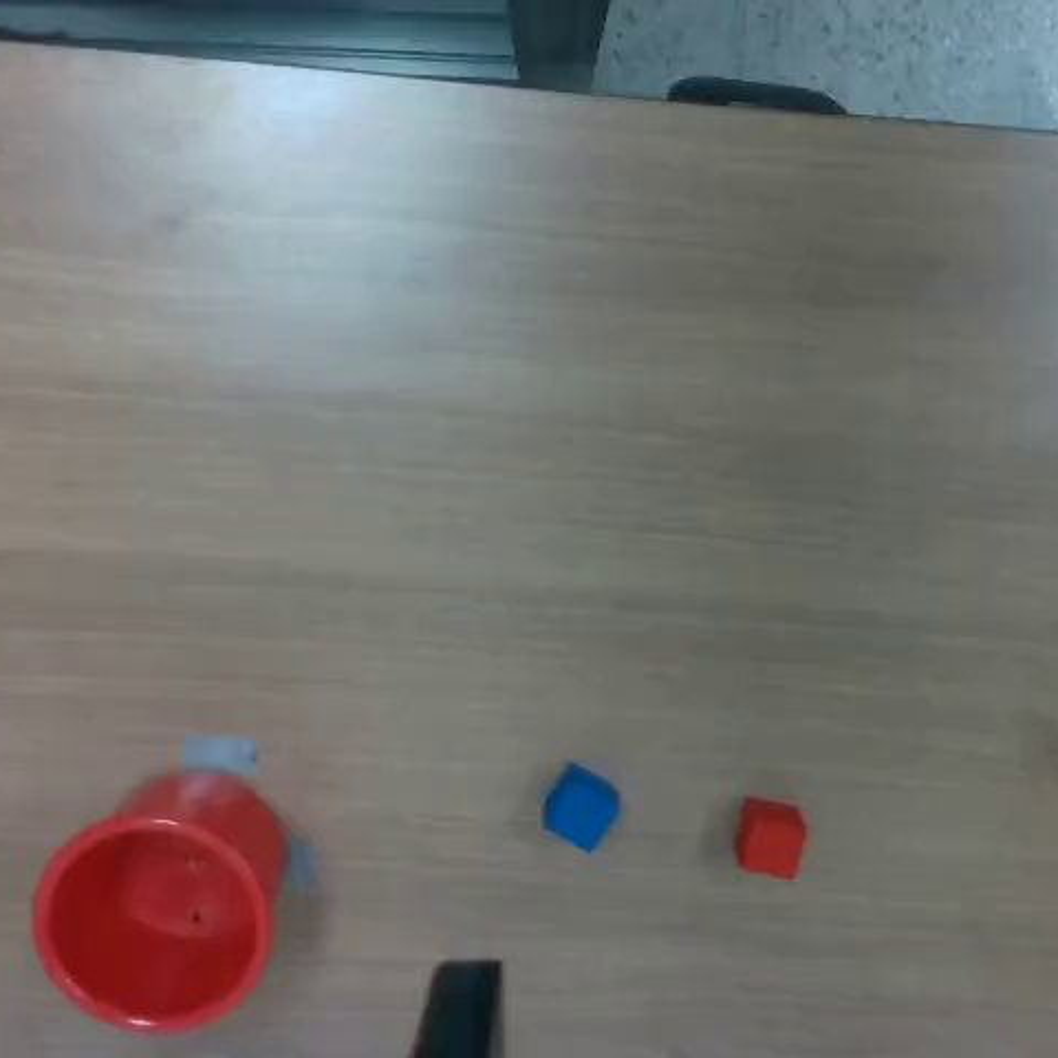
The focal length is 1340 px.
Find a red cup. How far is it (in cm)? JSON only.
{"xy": [153, 922], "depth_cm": 61.9}
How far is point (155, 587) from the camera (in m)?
0.59
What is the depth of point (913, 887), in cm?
64.0
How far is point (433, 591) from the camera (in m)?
0.60
